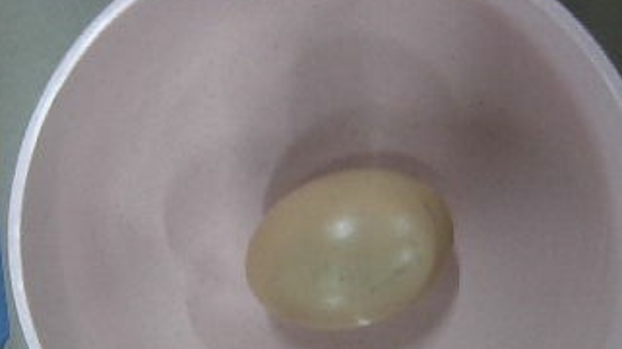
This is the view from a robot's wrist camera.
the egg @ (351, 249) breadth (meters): 0.055
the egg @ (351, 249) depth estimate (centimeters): 23.7
